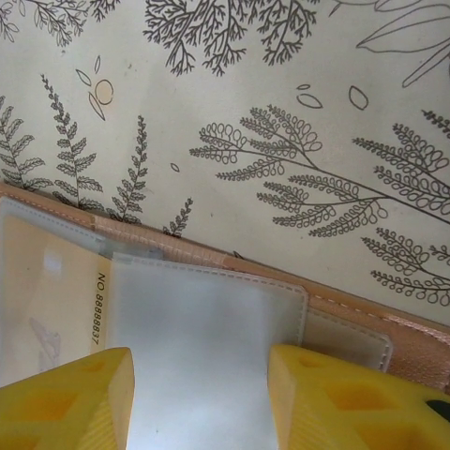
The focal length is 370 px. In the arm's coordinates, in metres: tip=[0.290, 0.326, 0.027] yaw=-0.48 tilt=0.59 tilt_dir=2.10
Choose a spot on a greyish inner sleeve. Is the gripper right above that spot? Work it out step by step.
Greyish inner sleeve: pixel (203, 323)
Where the gripper would land: (213, 353)
Offset right in the picture ≈ -0.002 m
Offset up in the picture ≈ 0.008 m
Picture right, in the arm's axes = (cos(yaw), sin(yaw)) = (cos(-0.48), sin(-0.48)) = (0.887, -0.462)
Picture up, in the arm's axes = (-sin(yaw), cos(yaw)) = (0.462, 0.887)
Move = offset right × picture right + offset up × picture up = -0.002 × (0.887, -0.462) + 0.008 × (0.462, 0.887) = (0.002, 0.008) m
New position = tip + move = (0.290, 0.326) + (0.002, 0.008) = (0.292, 0.334) m
Distance to move = √(0.002² + 0.008²) = 0.008 m
Lined up (within 0.02 m)? 0.008 < 0.02, so yes
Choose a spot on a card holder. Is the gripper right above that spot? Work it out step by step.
Card holder: pixel (424, 345)
Where the gripper would land: (213, 353)
Offset right in the picture ≈ 0.049 m
Offset up in the picture ≈ 0.011 m
Picture right, in the arm's axes = (cos(yaw), sin(yaw)) = (cos(-0.48), sin(-0.48)) = (0.887, -0.462)
Picture up, in the arm's axes = (-sin(yaw), cos(yaw)) = (0.462, 0.887)
Move = offset right × picture right + offset up × picture up = 0.049 × (0.887, -0.462) + 0.011 × (0.462, 0.887) = (0.049, -0.013) m
New position = tip + move = (0.290, 0.326) + (0.049, -0.013) = (0.339, 0.313) m
Distance to move = √(0.049² + (-0.013)²) = 0.051 m
Lined up (within 0.02 m)? 0.051 ≥ 0.02, so no
